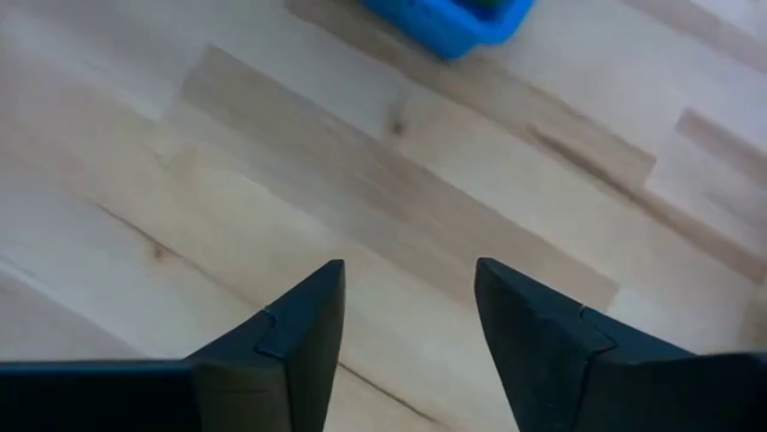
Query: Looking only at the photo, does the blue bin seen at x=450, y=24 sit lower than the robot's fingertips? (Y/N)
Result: N.
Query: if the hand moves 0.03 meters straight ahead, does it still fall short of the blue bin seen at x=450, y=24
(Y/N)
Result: Y.
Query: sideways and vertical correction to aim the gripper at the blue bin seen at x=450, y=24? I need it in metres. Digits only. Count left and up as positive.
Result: [-0.011, 0.069]
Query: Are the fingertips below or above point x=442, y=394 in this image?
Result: Above.
